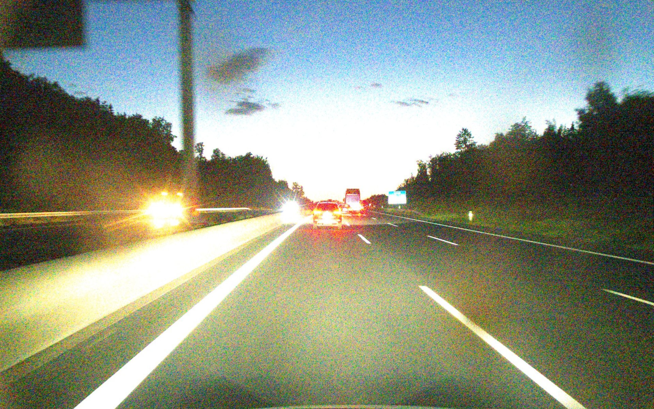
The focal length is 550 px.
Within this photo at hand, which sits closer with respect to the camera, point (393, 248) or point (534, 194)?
point (393, 248)

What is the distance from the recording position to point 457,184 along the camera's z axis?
79.2m

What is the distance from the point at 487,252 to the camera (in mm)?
18693

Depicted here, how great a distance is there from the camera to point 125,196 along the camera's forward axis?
75976 millimetres

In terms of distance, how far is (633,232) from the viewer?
24078mm

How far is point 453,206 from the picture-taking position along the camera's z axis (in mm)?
67571

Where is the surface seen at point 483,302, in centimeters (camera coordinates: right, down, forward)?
(247, 157, 896)

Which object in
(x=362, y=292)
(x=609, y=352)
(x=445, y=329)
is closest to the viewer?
(x=609, y=352)

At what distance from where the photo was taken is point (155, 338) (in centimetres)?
624

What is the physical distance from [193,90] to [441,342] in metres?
13.2

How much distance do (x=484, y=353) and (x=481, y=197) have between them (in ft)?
195

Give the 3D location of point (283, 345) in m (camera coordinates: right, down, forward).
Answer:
(-0.53, 1.51, 6.08)

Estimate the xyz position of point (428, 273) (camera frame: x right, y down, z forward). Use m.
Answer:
(2.26, 1.61, 12.96)

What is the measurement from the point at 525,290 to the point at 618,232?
1756 cm

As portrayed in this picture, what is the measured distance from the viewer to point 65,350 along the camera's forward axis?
567 cm

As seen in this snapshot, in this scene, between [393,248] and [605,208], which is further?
[605,208]

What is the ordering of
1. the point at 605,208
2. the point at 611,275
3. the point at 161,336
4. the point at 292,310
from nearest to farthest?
the point at 161,336, the point at 292,310, the point at 611,275, the point at 605,208

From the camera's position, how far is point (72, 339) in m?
6.15

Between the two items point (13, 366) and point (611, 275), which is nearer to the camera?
point (13, 366)

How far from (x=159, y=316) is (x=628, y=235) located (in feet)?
75.6

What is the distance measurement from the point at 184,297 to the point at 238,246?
10.1 m

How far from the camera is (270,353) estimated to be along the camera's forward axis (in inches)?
224

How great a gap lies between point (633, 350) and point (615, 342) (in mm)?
310
